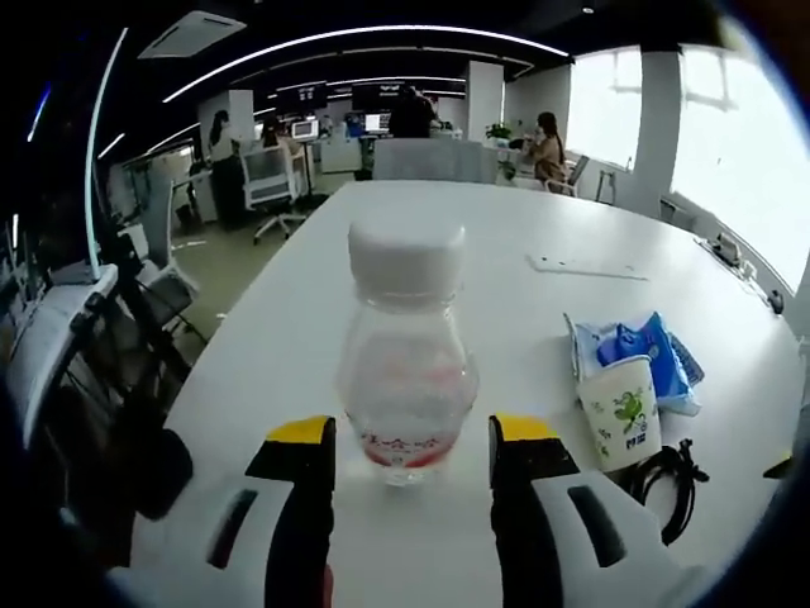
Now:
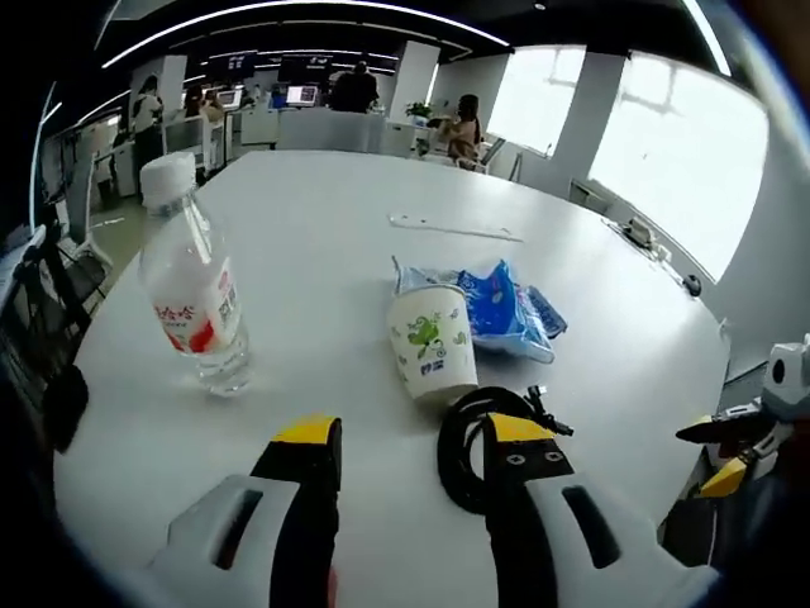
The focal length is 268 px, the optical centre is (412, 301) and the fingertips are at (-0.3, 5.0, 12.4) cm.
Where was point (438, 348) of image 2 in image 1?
[641, 422]
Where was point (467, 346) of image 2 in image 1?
[656, 415]
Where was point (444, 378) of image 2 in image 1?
[644, 449]
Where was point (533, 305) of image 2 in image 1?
[676, 355]
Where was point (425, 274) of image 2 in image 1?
[590, 329]
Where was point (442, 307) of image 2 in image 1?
[642, 380]
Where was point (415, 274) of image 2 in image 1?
[583, 331]
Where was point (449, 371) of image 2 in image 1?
[649, 443]
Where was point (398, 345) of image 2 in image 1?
[598, 419]
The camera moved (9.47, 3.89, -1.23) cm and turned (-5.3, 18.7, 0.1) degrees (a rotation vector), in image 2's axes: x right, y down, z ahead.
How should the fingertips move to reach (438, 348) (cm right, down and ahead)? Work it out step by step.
Same point in image 1: (641, 422)
Lens distortion: too large to triangulate
Depth ≈ 18.7 cm
Right of the camera = (x − centre x) × depth / focal length = (438 − 412) × 18.7 / 268 = 1.8 cm
Down from the camera = (y − centre y) × depth / focal length = (348 − 301) × 18.7 / 268 = 3.3 cm
From the fingertips = (right, down, depth) − fingertips = (1.8, 3.3, 18.7) − (-0.3, 5.0, 12.4) = (2.1, -1.7, 6.3) cm
Would the fingertips close on that exact spot? no
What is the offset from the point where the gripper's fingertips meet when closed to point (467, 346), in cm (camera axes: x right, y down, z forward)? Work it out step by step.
Same point in image 1: (656, 415)
Lens distortion: too large to triangulate
Depth ≈ 19.6 cm
Right of the camera = (x − centre x) × depth / focal length = (467 − 412) × 19.6 / 268 = 4.0 cm
Down from the camera = (y − centre y) × depth / focal length = (346 − 301) × 19.6 / 268 = 3.3 cm
From the fingertips = (right, down, depth) − fingertips = (4.0, 3.3, 19.6) − (-0.3, 5.0, 12.4) = (4.3, -1.7, 7.2) cm
Would the fingertips close on that exact spot? no
